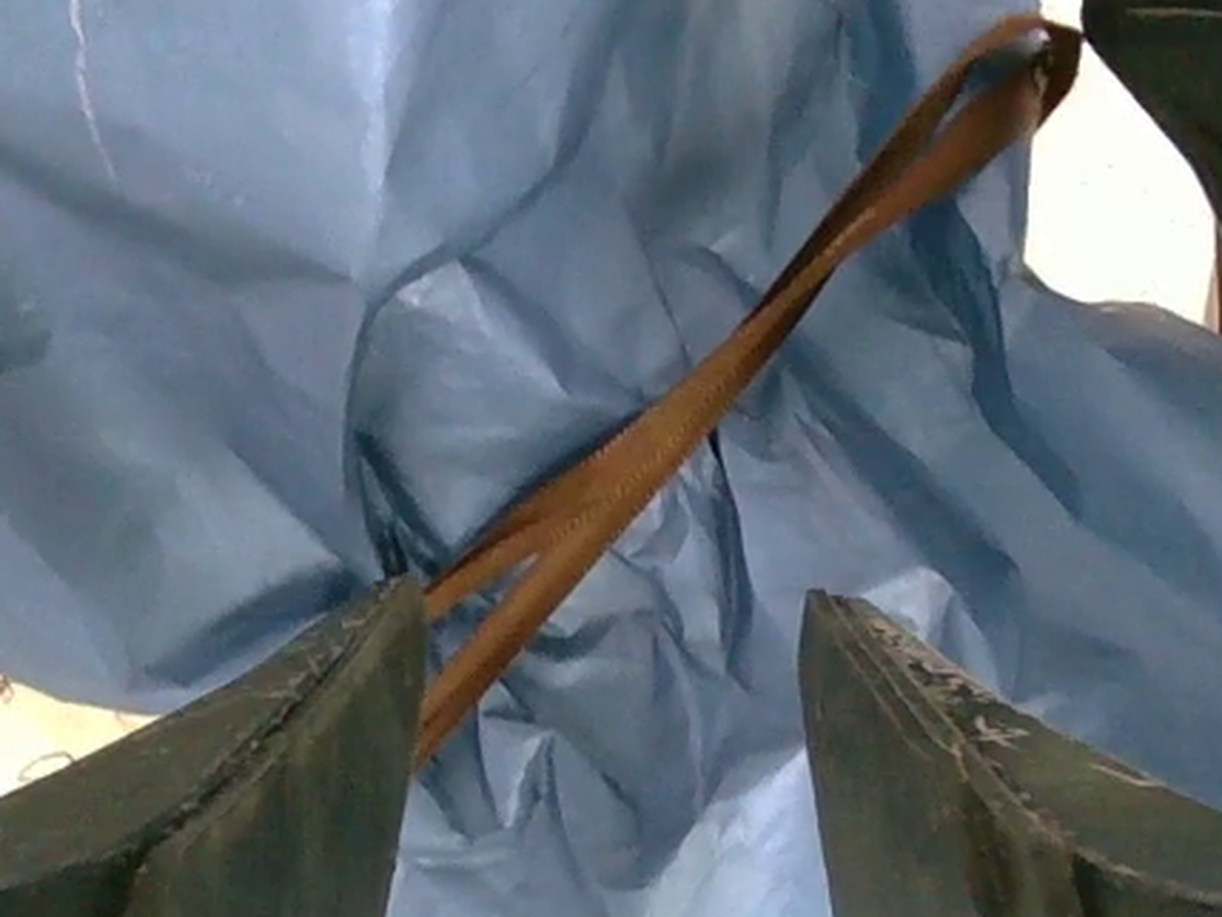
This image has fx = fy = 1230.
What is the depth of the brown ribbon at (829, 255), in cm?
18.7
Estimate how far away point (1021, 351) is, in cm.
17.6
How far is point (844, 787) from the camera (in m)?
0.122
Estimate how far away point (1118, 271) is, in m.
0.278
